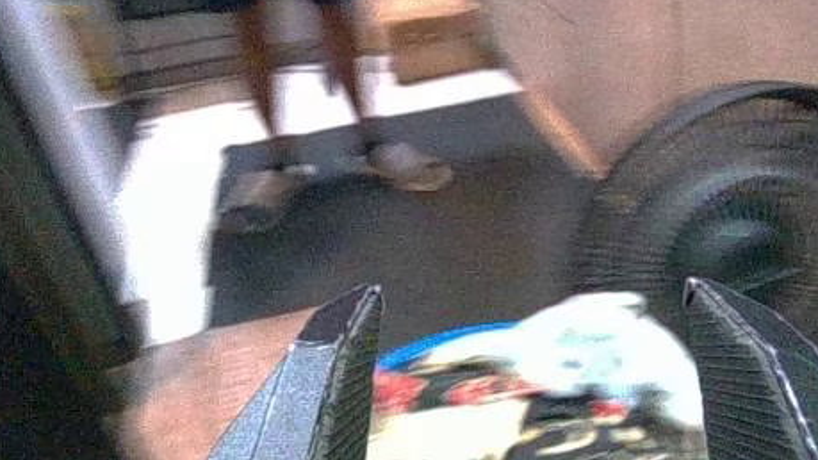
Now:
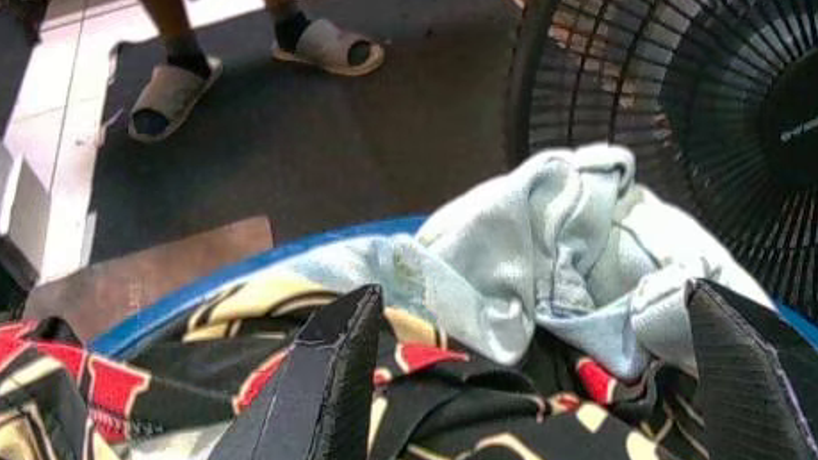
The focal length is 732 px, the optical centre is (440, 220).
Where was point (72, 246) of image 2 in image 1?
[190, 313]
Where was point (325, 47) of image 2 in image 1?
[405, 165]
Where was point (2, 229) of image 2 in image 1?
[147, 294]
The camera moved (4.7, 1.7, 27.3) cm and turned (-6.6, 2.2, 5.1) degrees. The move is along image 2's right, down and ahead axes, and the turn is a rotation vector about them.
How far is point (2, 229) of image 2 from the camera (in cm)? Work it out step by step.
Match in image 1: (147, 294)
Lens distortion: small
Corrected for the turn = (147, 294) rotated by (6.6, -2.2, -5.1) degrees = (120, 237)
Disparity in x = 120 - 2 = 118 px
Pixels from centre = 120 - 440 = -320 px
Depth = (focal length * move right - pixels from centre * move ahead) / disparity = (732 * 4.7 - (-320) * 27.3) / 118 = (3440.4 - (-8736)) / 118 = 12176.4 / 118 = 103.2 cm
